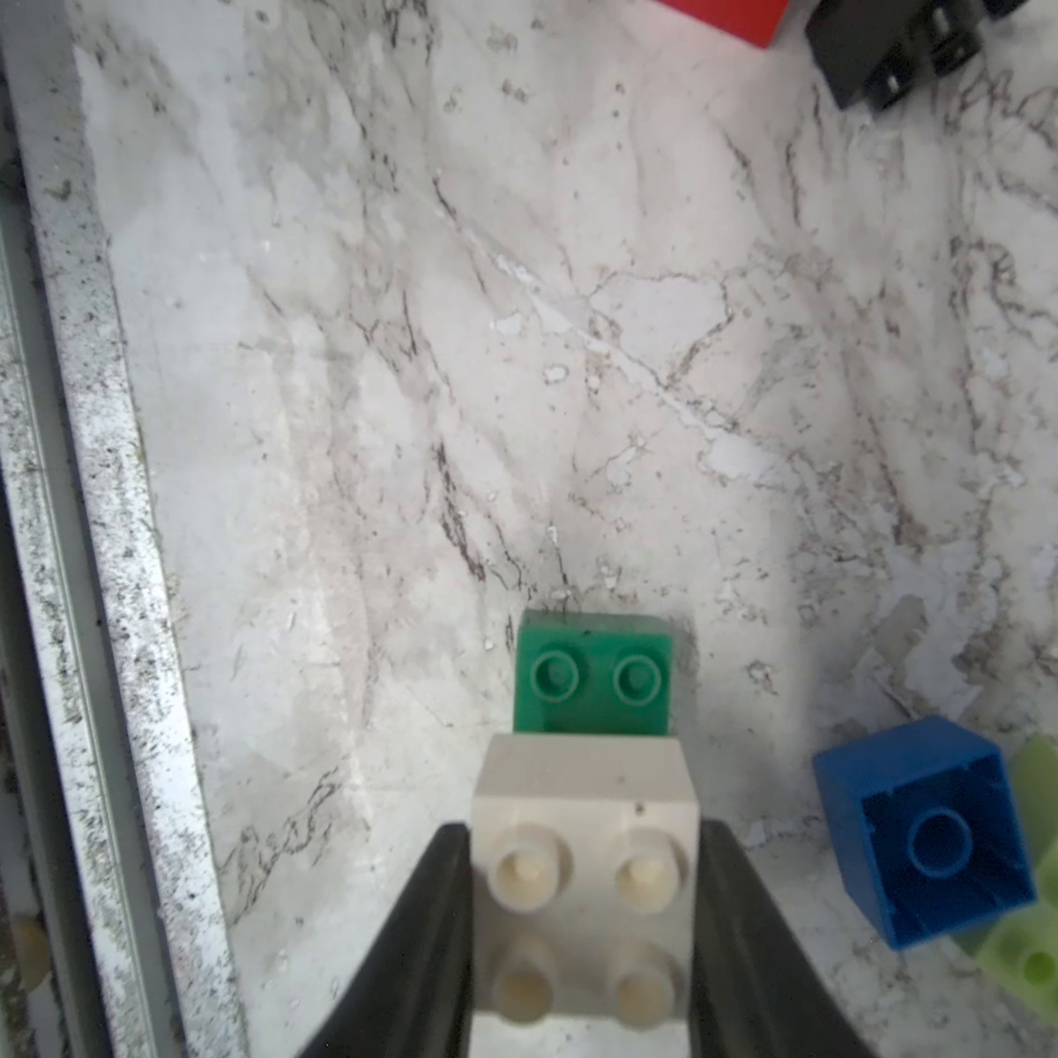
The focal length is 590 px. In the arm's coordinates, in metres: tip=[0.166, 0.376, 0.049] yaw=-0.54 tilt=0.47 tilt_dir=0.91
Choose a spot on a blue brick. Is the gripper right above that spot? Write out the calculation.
Blue brick: at (918, 802)
Where the gripper would land: (570, 863)
Offset right in the picture ≈ 0.074 m
Offset up in the picture ≈ -0.003 m
Picture right, in the arm's axes = (cos(yaw), sin(yaw)) = (cos(-0.54), sin(-0.54)) = (0.858, -0.514)
Picture up, in the arm's axes = (-sin(yaw), cos(yaw)) = (0.514, 0.858)
Move = offset right × picture right + offset up × picture up = 0.074 × (0.858, -0.514) + (-0.003) × (0.514, 0.858) = (0.062, -0.041) m
Target = tip + move = (0.166, 0.376) + (0.062, -0.041) = (0.228, 0.335) m
Distance to move = √(0.062² + (-0.041)²) = 0.074 m
Lined up (within 0.02 m)? 0.074 ≥ 0.02, so no
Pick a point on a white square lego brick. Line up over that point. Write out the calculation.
White square lego brick: at (583, 817)
Where the gripper would land: (570, 863)
Offset right in the picture ≈ 0.000 m
Offset up in the picture ≈ 0.013 m
Picture right, in the arm's axes = (cos(yaw), sin(yaw)) = (cos(-0.54), sin(-0.54)) = (0.858, -0.514)
Picture up, in the arm's axes = (-sin(yaw), cos(yaw)) = (0.514, 0.858)
Move = offset right × picture right + offset up × picture up = 0.000 × (0.858, -0.514) + 0.013 × (0.514, 0.858) = (0.007, 0.011) m
Target = tip + move = (0.166, 0.376) + (0.007, 0.011) = (0.173, 0.387) m
Distance to move = √(0.007² + 0.011²) = 0.013 m
Lined up before the move (within 0.02 m)? 0.013 < 0.02, so yes
